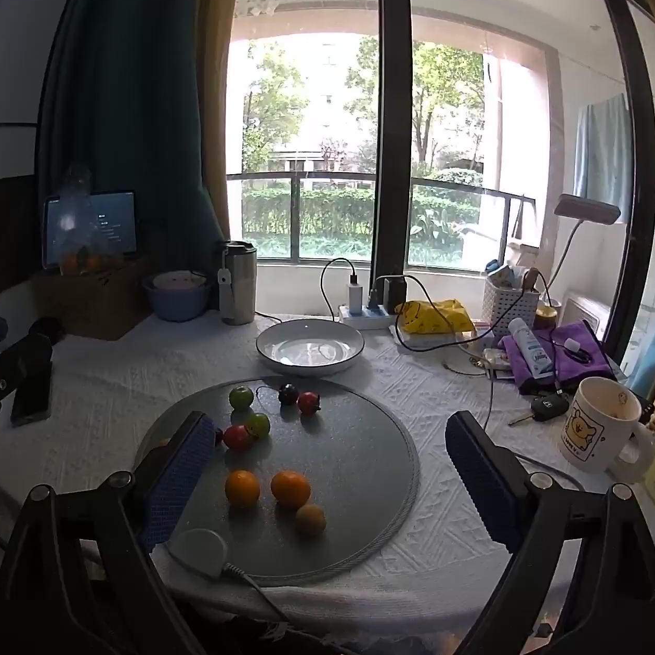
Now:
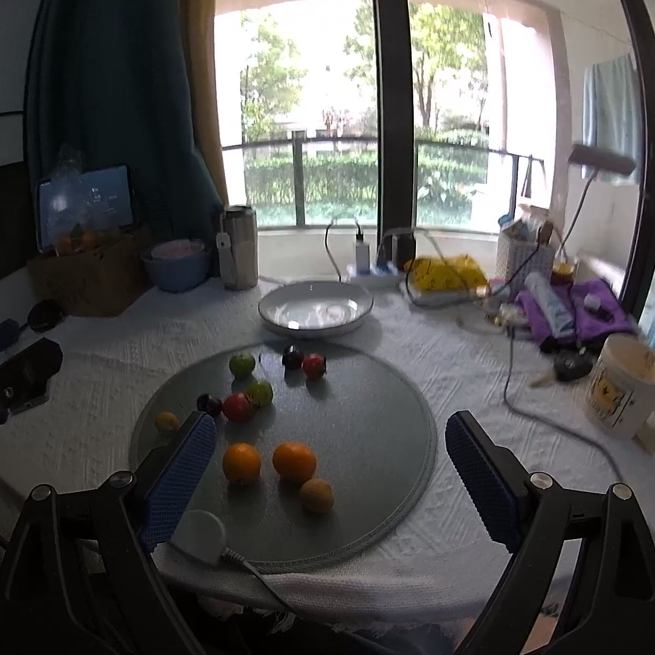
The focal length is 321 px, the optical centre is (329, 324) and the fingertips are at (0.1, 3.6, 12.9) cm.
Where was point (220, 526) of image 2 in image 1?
[222, 544]
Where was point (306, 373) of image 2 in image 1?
[300, 409]
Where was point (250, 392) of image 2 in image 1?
[249, 424]
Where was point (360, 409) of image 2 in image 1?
[350, 444]
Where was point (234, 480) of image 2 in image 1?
[235, 503]
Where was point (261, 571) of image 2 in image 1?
[259, 584]
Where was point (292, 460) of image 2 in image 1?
[289, 487]
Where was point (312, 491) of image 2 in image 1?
[306, 515]
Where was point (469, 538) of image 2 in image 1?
[446, 559]
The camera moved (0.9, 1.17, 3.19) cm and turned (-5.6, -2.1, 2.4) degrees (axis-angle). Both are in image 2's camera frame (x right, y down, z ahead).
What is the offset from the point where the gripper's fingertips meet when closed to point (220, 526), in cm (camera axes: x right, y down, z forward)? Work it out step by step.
In image 1: (222, 544)
Lens distortion: large, but it mostly cancels out here
With the camera's turn undone = (222, 544) rotated by (5.6, 2.1, -2.4) degrees = (249, 502)
Parallax in x = 249 - 220 = 29 px
Pixels from centre = 249 - 329 = -80 px
Depth = (focal length × move right - pixels from centre × move ahead) / parallax = (321 × 0.9 - (-80) × 3.19) / 29 = (288.9 - (-255.2)) / 29 = 544.1 / 29 = 18.8 cm
Right of the camera ≈ -7.9 cm
Down from the camera ≈ 14.6 cm
Offset = (right, down, depth) - fingertips = (-7.9, 14.6, 18.8) - (0.1, 3.6, 12.9) = (-8.0, 11.0, 5.9) cm
Between the fingers? no
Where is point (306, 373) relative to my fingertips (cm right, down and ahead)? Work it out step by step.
In image 1: (300, 409)
Lens distortion: small
With the camera's turn undone = (300, 409) rotated by (5.6, 2.1, -2.4) degrees = (315, 377)
Parallax in x = 315 - 306 = 9 px, too small to triangulate
Depth ≈ 36.3 cm
Right of the camera = (x - centre x) × depth / focal length = (306 - 329) × 36.3 / 321 = -2.6 cm
Down from the camera = (y - centre y) × depth / focal length = (373 - 324) × 36.3 / 321 = 5.5 cm
Offset = (right, down, depth) - fingertips = (-2.6, 5.5, 36.3) - (0.1, 3.6, 12.9) = (-2.7, 1.9, 23.4) cm
Between the fingers? no
